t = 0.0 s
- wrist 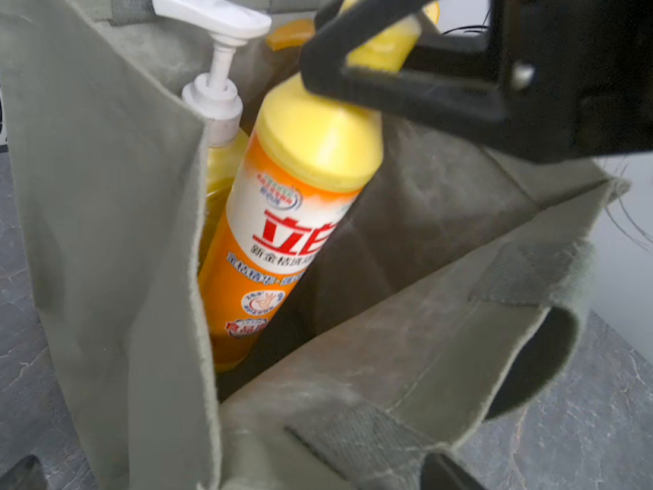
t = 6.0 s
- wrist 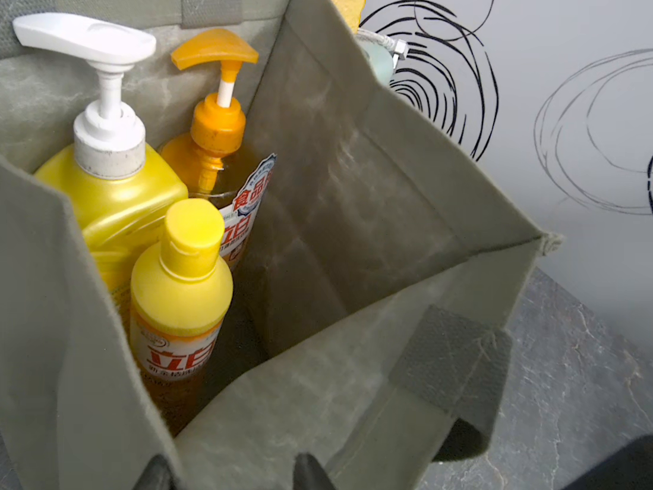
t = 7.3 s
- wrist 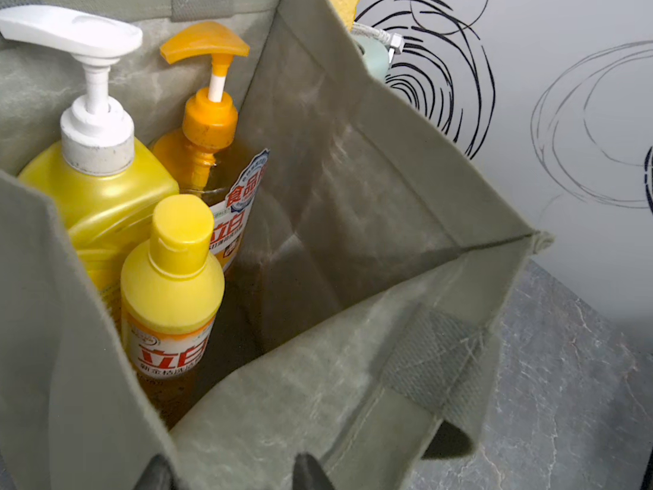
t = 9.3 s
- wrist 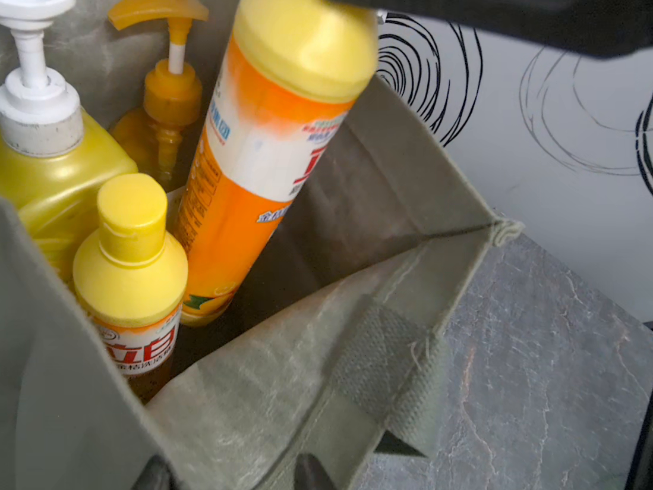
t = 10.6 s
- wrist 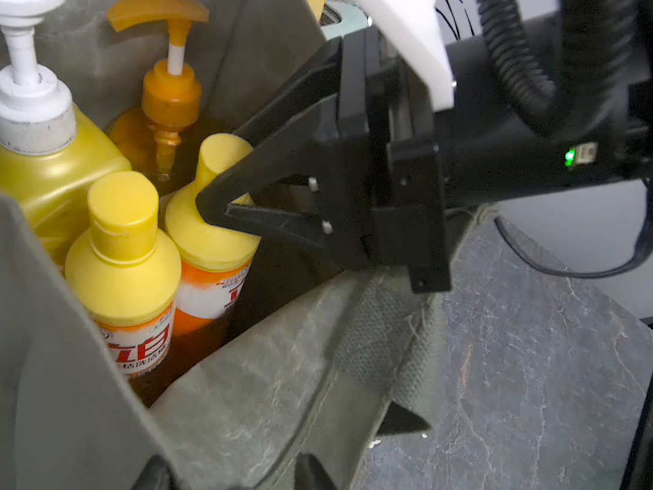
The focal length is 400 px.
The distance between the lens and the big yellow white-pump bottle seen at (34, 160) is 0.154 meters.
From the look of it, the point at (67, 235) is 0.176 meters from the camera.
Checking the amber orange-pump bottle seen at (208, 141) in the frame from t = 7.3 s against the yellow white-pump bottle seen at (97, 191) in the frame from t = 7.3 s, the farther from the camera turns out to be the amber orange-pump bottle.
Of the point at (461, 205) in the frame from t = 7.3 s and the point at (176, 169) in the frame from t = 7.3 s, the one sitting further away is the point at (176, 169) in the frame from t = 7.3 s.
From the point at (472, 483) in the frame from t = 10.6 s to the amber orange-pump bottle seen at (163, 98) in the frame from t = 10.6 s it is 0.402 meters.
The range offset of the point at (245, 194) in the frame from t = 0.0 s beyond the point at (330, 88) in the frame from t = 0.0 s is 0.039 meters.
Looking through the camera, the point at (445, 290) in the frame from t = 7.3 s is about 0.201 meters away.
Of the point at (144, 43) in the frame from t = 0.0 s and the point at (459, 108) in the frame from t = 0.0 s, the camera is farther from the point at (144, 43) in the frame from t = 0.0 s.
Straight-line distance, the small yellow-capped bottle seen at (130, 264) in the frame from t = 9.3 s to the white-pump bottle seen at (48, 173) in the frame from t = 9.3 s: 0.059 meters.
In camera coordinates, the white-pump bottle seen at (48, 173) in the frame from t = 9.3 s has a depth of 0.158 meters.
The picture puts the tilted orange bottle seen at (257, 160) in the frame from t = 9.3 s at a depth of 0.156 meters.
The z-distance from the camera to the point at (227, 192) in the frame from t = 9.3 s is 0.171 meters.
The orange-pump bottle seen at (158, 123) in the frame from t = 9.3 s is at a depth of 0.229 meters.
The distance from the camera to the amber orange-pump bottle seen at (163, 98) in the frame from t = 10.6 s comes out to 0.214 meters.
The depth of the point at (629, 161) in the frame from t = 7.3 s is 0.624 meters.
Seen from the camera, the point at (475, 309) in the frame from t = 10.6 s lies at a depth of 0.533 meters.
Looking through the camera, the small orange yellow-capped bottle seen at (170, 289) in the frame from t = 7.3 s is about 0.178 meters away.
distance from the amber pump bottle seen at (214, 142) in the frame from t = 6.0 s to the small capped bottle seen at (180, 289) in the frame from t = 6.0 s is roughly 0.109 meters
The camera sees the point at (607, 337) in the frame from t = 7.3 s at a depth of 0.632 meters.
